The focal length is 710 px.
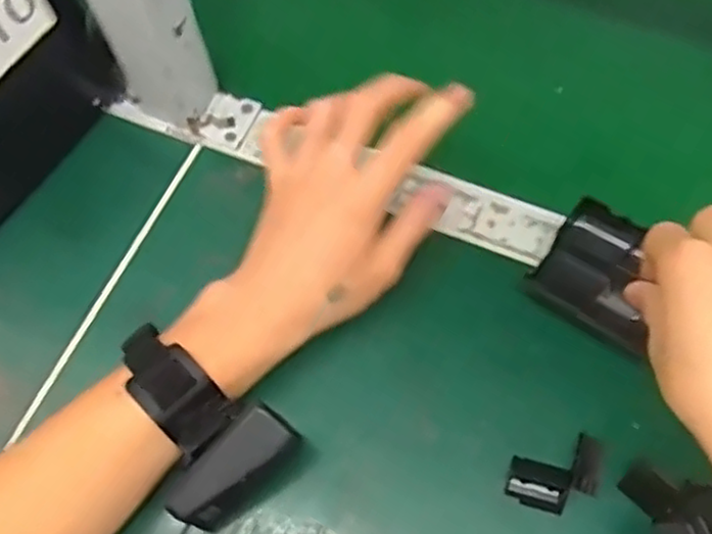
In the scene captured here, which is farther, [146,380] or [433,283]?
[433,283]

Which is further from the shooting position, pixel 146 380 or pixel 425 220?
pixel 425 220

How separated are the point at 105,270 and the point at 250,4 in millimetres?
338

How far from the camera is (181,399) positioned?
361 mm

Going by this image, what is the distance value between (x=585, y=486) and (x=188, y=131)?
1.107ft

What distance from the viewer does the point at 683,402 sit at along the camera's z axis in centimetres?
30.4

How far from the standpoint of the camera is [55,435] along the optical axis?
35.9cm

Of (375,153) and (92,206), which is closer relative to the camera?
(375,153)

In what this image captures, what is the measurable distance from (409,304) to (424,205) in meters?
0.058

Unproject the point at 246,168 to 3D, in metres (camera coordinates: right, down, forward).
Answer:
(-0.072, -0.064, 0.485)

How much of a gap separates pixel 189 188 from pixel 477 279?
199 mm

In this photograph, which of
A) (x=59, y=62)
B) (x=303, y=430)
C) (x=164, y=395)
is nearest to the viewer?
(x=164, y=395)

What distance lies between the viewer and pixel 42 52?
0.434 metres

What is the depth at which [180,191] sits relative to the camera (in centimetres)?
47.7

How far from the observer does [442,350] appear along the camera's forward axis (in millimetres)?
418

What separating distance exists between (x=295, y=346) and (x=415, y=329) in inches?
2.83

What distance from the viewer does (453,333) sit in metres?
0.418

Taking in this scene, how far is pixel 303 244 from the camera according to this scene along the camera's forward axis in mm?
388

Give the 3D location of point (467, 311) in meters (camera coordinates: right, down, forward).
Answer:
(0.066, 0.027, 0.418)

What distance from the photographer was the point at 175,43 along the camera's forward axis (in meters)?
0.444

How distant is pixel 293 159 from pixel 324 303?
84 mm

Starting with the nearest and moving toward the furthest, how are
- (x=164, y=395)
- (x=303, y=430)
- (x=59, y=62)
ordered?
(x=164, y=395)
(x=303, y=430)
(x=59, y=62)

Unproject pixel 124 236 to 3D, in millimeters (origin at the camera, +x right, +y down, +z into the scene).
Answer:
(-145, -18, 460)
